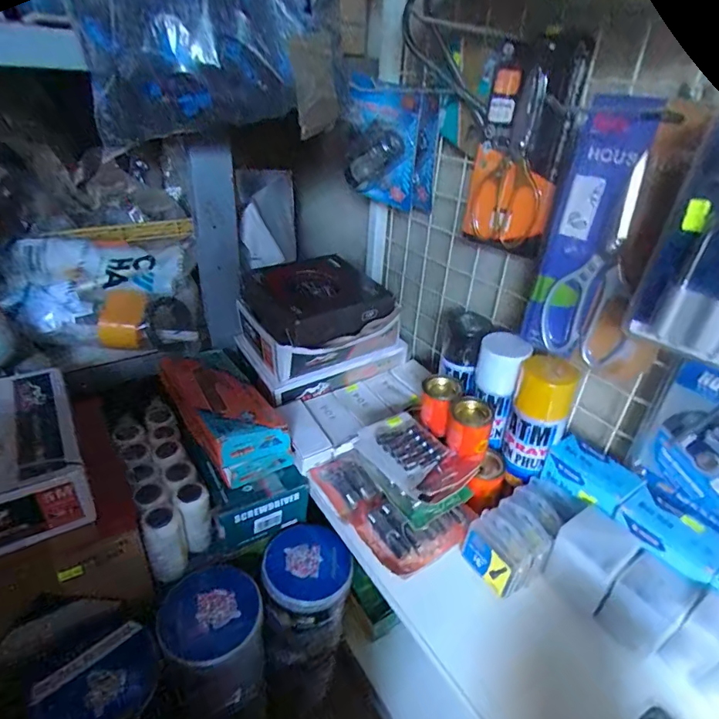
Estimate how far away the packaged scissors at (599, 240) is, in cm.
47.2
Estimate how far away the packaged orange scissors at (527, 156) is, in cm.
56.6
